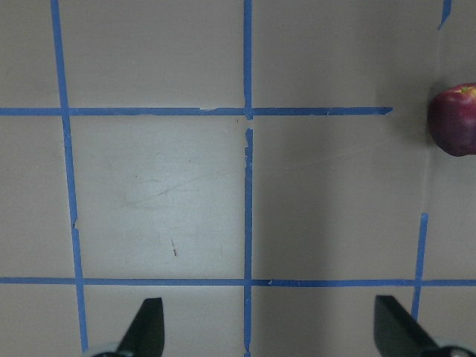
Can you tell me the distance from the gripper's fingers to the red apple?

0.349 m.

